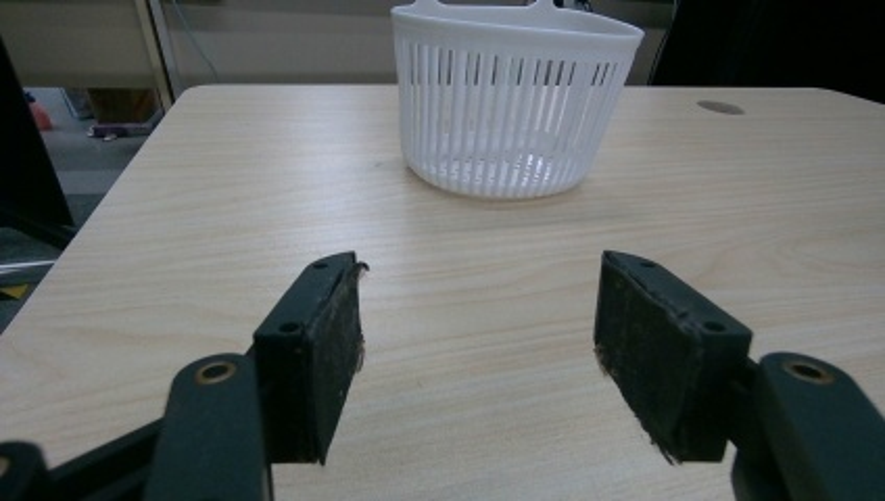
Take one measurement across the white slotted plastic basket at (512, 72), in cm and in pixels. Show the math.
True size ≈ 12.6 cm
Edge pixels: (399, 99), (616, 99)
Apparent size = 616 - 399 = 217 px
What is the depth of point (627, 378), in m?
0.09
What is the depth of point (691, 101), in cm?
53.4
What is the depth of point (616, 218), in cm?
27.1
